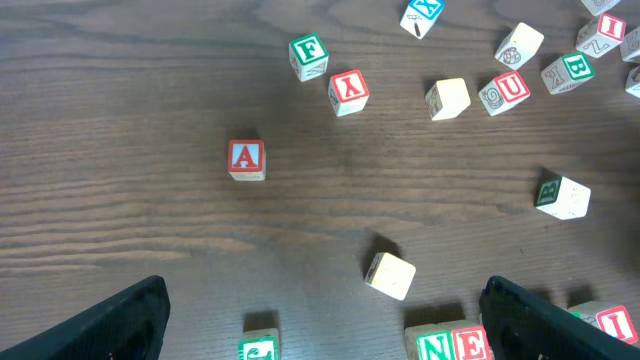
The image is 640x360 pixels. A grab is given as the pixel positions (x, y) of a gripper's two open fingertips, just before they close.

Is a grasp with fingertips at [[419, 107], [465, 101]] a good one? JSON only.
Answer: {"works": true}

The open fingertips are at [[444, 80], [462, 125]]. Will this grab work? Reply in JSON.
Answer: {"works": true}

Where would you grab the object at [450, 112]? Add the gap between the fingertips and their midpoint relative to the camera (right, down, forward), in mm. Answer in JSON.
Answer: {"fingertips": [[412, 119], [477, 107]], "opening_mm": 74, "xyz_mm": [129, -70, 338]}

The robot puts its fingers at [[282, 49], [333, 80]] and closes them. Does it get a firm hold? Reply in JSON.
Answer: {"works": true}

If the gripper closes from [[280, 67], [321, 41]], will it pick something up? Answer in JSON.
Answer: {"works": true}

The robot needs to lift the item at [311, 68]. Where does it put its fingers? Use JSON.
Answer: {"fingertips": [[285, 73], [330, 55]]}

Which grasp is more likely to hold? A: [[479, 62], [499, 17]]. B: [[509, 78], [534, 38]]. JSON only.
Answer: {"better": "B", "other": "slips"}

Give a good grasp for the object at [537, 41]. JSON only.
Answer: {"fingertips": [[491, 38], [532, 64]]}

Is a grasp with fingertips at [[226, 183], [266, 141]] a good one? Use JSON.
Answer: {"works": true}

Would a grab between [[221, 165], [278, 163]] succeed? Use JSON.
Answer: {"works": true}

